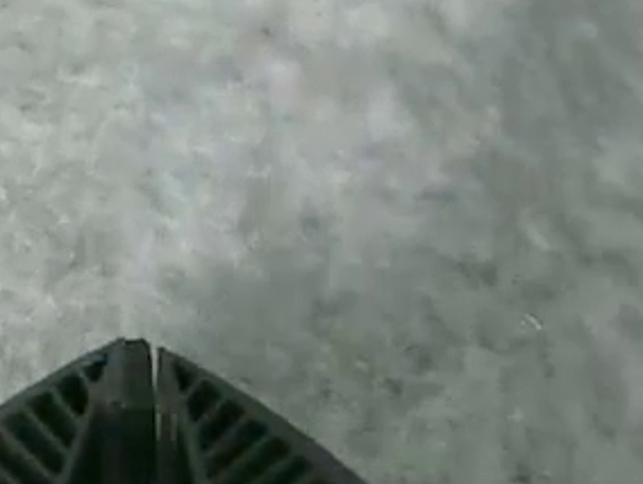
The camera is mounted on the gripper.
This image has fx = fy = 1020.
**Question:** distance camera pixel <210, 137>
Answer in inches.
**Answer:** 6.6 inches

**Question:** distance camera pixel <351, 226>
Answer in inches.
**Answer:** 6.6 inches

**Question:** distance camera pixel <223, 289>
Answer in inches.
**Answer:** 6.4 inches

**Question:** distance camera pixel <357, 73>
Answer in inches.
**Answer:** 6.9 inches

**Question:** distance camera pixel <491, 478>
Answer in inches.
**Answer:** 6.4 inches

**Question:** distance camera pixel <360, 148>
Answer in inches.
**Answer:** 6.8 inches

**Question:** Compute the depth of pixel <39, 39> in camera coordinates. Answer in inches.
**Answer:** 6.6 inches

